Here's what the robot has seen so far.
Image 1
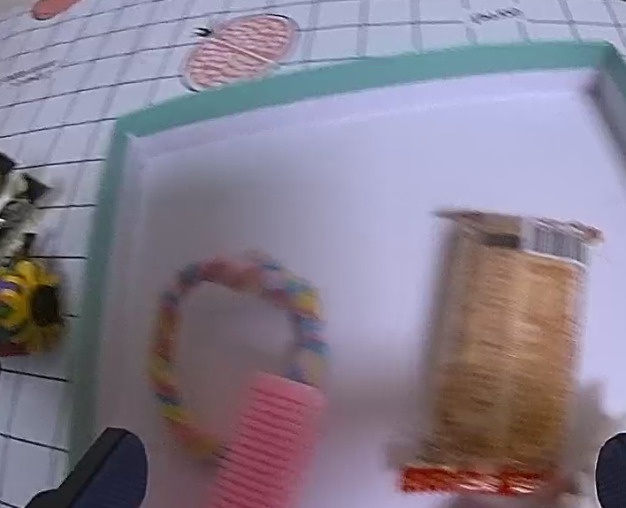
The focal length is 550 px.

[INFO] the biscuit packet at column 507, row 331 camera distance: 15.6 centimeters
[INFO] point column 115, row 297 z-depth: 21.2 centimeters
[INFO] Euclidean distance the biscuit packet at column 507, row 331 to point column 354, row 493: 7.2 centimeters
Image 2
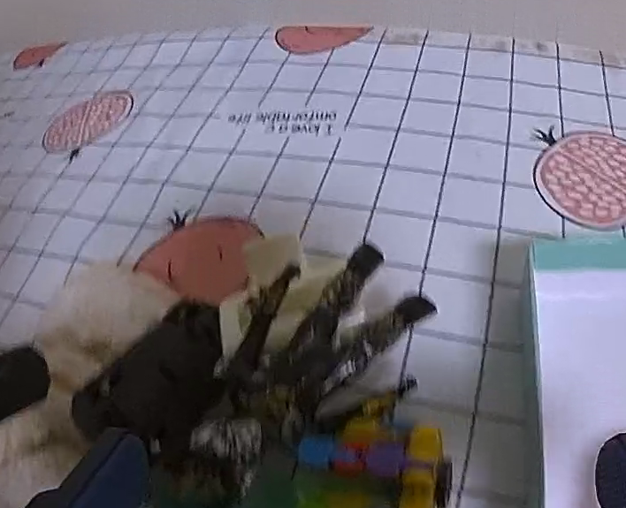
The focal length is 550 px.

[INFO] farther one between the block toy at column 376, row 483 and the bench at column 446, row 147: the bench
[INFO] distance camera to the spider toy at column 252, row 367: 16.9 centimeters
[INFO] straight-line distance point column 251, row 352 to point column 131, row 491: 7.7 centimeters
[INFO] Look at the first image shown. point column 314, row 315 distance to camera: 18.8 centimeters
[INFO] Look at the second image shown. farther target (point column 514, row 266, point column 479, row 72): point column 479, row 72
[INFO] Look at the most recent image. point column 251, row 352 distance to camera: 17.1 centimeters
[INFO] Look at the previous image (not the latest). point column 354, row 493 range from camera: 16.4 centimeters
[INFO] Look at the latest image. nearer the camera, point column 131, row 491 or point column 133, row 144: point column 131, row 491
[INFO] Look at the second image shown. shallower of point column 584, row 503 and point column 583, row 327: point column 584, row 503
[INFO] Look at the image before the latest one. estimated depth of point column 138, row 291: 22.1 centimeters
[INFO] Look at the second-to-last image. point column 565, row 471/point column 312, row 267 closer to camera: point column 565, row 471
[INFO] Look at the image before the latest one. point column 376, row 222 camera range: 21.3 centimeters
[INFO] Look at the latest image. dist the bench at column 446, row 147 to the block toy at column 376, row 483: 18.0 centimeters
